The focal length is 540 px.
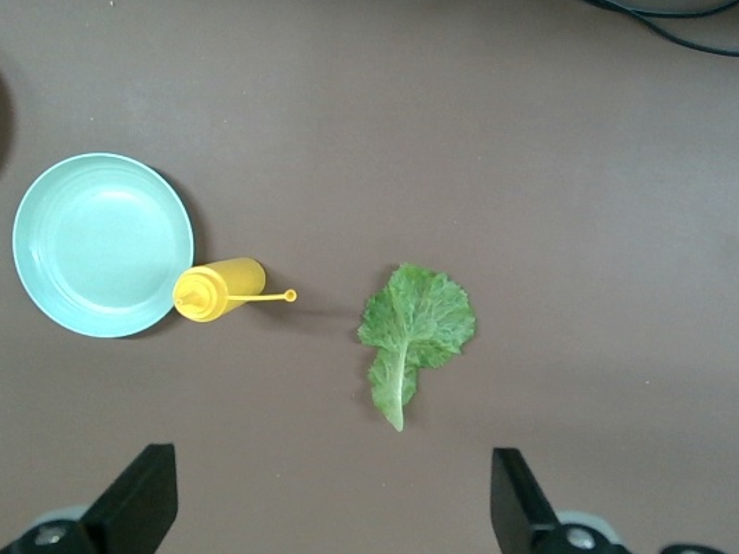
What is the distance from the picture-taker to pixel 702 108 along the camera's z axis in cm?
56.0

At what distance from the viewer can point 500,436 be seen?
0.607 m

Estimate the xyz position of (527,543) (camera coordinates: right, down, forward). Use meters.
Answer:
(0.034, 0.057, 0.116)

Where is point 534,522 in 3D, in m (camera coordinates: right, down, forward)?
(0.035, 0.052, 0.115)

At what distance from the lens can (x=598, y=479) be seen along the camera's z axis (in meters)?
0.607

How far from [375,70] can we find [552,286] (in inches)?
11.92

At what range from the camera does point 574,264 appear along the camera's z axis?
22.97 inches

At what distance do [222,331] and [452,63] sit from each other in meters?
0.386

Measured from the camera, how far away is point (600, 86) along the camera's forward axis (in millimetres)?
562

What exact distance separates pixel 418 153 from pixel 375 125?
55mm

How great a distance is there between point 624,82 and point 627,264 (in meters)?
0.194

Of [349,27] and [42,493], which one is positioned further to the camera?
[42,493]

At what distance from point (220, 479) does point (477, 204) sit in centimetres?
42.8

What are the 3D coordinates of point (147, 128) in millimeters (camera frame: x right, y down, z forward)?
(-243, -163, 585)

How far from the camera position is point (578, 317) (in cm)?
58.9

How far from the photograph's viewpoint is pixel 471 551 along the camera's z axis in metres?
0.622

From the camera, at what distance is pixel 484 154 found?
1.886ft

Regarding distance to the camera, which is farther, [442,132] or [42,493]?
[42,493]

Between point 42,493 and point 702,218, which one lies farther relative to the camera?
point 42,493

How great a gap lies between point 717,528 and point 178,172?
725 mm

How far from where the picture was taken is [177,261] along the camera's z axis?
586mm
